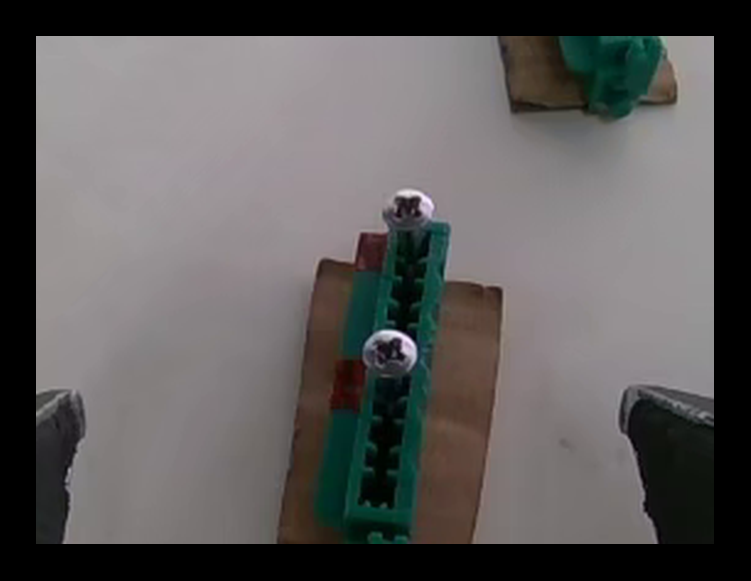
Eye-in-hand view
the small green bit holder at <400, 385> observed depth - 0.120 m.
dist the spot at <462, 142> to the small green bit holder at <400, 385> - 0.058 m.
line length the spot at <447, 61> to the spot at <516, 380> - 0.063 m.
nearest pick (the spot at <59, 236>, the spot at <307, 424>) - The spot at <307, 424>.
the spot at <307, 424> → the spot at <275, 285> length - 0.028 m.
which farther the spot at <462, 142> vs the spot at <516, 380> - The spot at <462, 142>.
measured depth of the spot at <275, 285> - 0.150 m.
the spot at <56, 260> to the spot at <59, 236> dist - 0.005 m.
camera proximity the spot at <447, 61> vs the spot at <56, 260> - The spot at <56, 260>.
